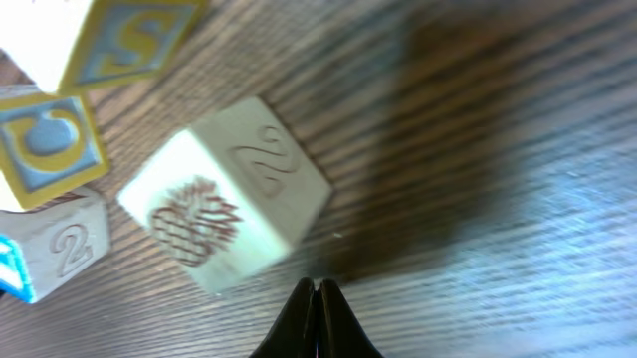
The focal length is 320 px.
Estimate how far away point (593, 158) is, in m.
0.064
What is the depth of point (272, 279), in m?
0.109
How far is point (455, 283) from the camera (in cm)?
8.7
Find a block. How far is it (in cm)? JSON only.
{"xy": [226, 194], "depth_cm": 5.9}
